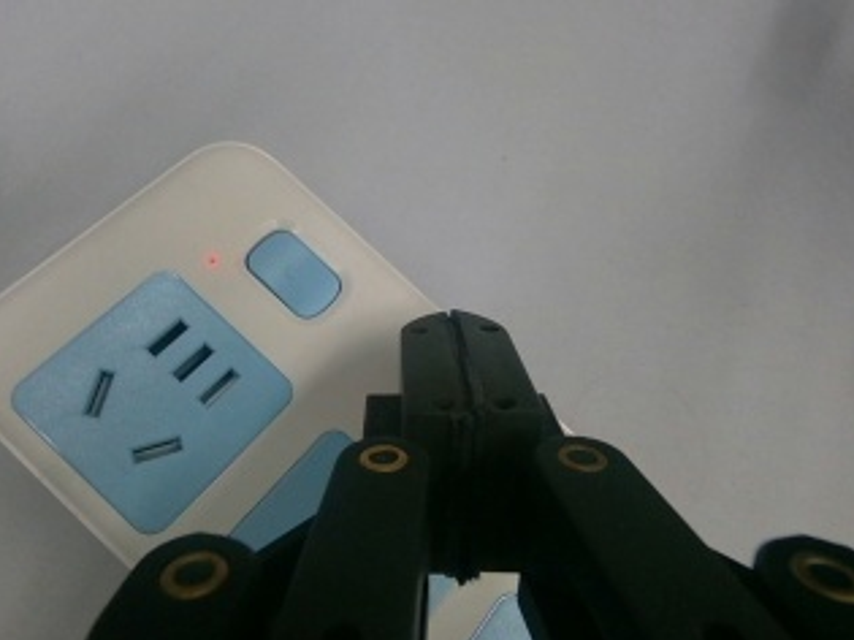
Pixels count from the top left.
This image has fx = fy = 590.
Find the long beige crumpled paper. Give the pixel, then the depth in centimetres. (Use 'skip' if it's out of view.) skip
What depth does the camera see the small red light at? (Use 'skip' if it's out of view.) 11.3 cm
